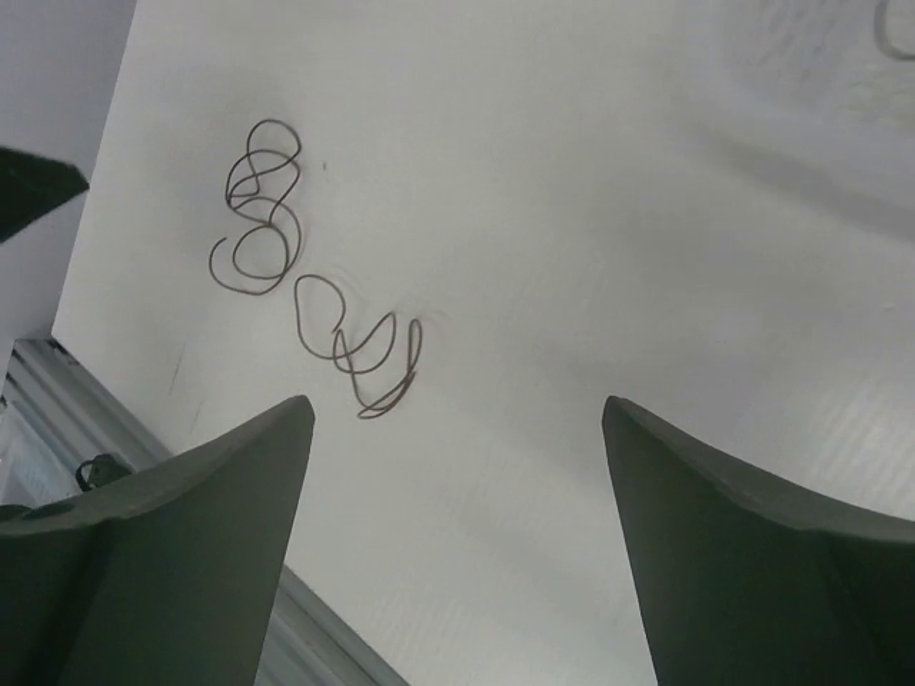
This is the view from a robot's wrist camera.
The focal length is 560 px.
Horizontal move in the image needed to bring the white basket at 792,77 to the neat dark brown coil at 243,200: left.
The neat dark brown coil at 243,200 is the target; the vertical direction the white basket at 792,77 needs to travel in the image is down.
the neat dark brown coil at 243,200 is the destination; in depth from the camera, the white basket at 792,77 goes farther
